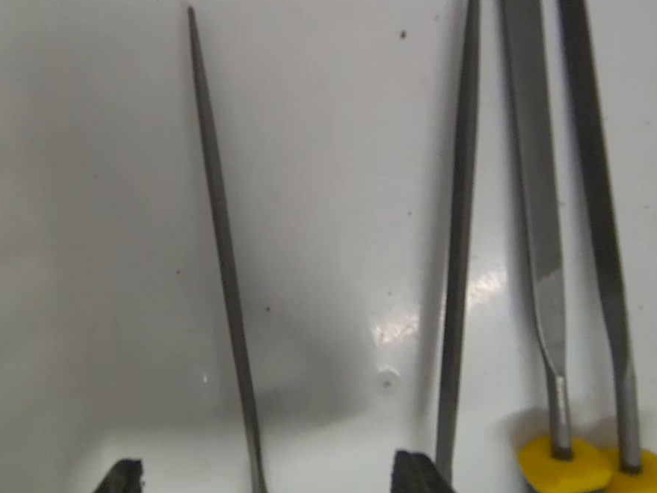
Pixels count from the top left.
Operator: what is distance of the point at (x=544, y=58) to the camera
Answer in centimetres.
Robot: 10.0
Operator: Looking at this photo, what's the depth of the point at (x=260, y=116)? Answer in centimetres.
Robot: 9.3
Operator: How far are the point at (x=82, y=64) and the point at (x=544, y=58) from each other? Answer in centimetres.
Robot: 8.8
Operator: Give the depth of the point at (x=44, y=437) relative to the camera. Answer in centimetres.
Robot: 10.5
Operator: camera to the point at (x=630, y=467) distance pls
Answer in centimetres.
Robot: 13.1
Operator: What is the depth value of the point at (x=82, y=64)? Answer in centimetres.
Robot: 8.4
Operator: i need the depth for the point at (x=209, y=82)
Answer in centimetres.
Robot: 9.0
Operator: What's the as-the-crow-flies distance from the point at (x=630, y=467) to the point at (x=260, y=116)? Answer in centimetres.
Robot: 11.2
